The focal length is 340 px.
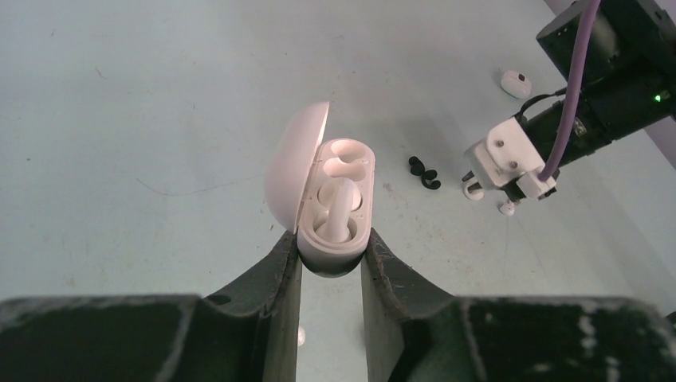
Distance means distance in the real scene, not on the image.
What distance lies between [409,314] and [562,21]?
316 millimetres

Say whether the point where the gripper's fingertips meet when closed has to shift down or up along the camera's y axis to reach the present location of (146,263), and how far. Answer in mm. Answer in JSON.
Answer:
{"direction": "down", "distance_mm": 48}

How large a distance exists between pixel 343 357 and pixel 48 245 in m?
0.281

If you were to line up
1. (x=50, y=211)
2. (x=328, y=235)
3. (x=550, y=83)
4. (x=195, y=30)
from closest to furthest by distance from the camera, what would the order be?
(x=328, y=235), (x=50, y=211), (x=195, y=30), (x=550, y=83)

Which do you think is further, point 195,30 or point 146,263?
point 195,30

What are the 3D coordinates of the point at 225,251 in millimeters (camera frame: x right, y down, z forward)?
(-113, 58, 336)

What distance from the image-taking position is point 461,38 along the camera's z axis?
625mm

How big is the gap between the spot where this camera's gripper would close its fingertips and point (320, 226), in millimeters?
36

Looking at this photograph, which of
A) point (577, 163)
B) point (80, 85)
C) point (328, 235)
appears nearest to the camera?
point (328, 235)

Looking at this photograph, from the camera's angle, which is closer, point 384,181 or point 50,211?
point 50,211

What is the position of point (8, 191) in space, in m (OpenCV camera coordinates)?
(-0.297, 0.000, 0.304)

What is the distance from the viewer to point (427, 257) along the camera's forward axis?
39.9 cm

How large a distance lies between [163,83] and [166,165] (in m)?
0.112

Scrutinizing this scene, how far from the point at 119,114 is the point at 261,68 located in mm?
179

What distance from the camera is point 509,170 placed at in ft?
0.895

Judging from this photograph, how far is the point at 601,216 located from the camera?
1.707 feet

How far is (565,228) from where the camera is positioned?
48.6cm

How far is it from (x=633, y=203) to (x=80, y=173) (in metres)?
0.769

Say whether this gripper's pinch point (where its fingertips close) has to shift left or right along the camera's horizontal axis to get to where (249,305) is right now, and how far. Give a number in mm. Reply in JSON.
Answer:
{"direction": "left", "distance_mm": 17}

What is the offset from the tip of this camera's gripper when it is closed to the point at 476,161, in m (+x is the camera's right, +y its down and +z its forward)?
(0.115, -0.043, 0.134)

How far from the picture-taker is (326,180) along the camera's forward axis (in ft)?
0.411

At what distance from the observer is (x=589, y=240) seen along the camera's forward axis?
1.606 feet

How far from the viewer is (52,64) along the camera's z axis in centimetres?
37.1

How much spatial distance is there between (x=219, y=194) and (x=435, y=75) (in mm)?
392

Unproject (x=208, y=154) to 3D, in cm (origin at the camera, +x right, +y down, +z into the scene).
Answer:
(-14.5, -4.1, 37.6)

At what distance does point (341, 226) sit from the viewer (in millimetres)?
112

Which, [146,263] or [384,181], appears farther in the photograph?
[384,181]
